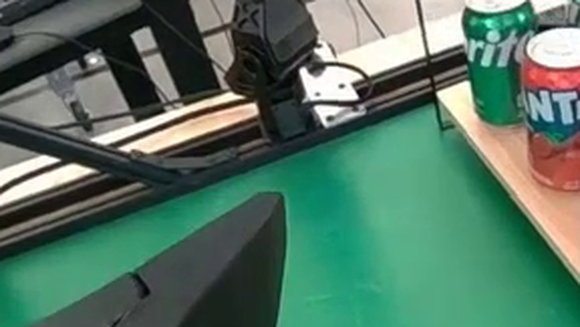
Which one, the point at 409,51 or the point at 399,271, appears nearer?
the point at 399,271

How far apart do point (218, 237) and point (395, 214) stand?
543 mm

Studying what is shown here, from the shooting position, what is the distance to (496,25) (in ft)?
1.733

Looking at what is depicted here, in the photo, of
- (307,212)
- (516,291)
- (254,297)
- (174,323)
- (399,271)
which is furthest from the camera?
(307,212)

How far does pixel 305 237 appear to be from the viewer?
2.067 ft

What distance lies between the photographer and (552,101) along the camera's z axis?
1.574ft

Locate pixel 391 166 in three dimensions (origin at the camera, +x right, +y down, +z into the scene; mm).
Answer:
(107, 3, 673)

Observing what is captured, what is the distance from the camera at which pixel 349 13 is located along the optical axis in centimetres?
275.7

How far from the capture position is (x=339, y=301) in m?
0.559

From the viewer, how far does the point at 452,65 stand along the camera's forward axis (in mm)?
772

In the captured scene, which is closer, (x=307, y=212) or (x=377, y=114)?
(x=307, y=212)

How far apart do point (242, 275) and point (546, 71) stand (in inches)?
17.57

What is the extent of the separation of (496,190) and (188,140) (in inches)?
14.05

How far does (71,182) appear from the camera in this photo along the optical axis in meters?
0.764

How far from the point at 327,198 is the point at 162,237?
0.560 feet

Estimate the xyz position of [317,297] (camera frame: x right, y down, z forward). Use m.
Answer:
(0.025, 0.114, 0.570)

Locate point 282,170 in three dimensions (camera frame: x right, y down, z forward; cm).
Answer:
(-0.5, 0.7, 71.5)

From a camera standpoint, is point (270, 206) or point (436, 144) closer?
point (270, 206)

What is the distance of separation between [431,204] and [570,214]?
0.147m

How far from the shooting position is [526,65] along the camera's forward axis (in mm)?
491

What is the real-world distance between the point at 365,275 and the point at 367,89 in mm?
267

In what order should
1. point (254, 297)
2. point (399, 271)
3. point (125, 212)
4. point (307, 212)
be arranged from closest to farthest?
point (254, 297) < point (399, 271) < point (307, 212) < point (125, 212)

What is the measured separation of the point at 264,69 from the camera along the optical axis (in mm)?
693
